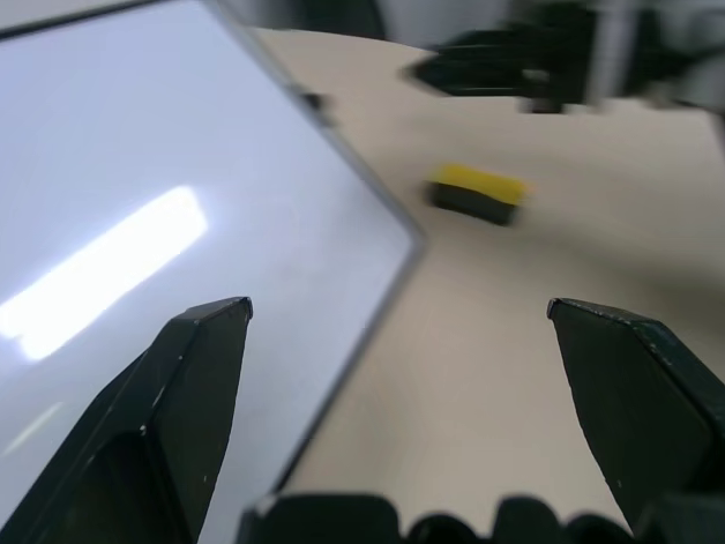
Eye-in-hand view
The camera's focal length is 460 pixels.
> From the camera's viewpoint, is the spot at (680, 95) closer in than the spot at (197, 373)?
No.
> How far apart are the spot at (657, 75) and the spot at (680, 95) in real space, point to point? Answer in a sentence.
The spot at (657, 75) and the spot at (680, 95) are 0.017 meters apart.
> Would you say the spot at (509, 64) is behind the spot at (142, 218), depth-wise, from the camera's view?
Yes.
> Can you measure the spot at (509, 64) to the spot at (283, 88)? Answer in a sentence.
The actual distance between the spot at (509, 64) and the spot at (283, 88) is close to 0.132 meters.
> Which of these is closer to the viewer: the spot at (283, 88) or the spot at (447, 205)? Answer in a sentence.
Of the spot at (283, 88) and the spot at (447, 205), the lower depth value goes to the spot at (283, 88).
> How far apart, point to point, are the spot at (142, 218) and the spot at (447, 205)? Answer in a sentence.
The actual distance between the spot at (142, 218) and the spot at (447, 205) is close to 0.215 meters.
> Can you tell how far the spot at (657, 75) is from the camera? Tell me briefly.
The scene depth at the spot at (657, 75) is 0.243 meters.
